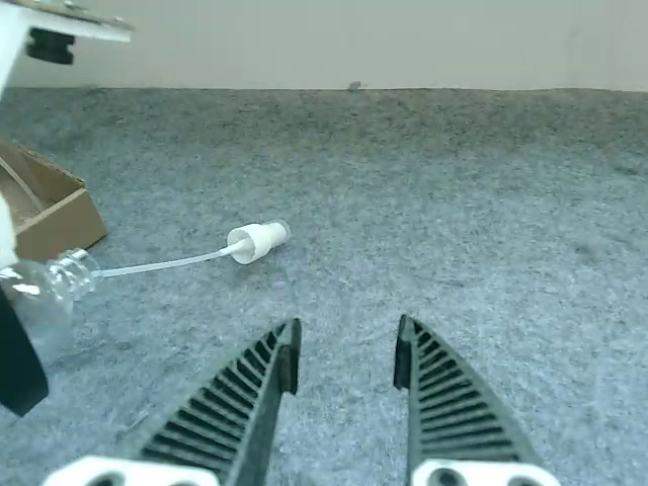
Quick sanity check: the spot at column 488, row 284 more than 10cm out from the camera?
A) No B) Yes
B
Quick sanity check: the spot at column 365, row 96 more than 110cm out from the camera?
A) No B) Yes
A
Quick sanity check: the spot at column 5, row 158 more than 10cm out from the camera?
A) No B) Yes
B
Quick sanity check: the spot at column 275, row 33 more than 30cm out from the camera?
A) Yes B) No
A
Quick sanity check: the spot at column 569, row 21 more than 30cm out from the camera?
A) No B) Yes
B
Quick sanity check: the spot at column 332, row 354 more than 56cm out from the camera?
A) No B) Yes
A
